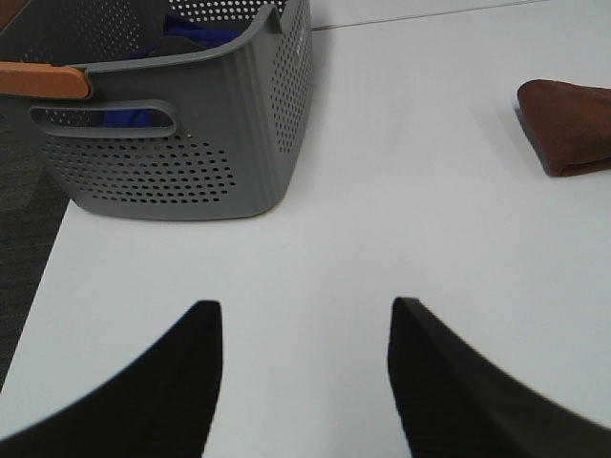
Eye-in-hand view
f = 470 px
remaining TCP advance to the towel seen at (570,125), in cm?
Approximately 34.2 cm.
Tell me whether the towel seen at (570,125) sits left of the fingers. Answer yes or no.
No.
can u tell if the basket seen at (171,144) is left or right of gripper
Left.
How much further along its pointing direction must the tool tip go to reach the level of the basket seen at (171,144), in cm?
Approximately 28.2 cm.
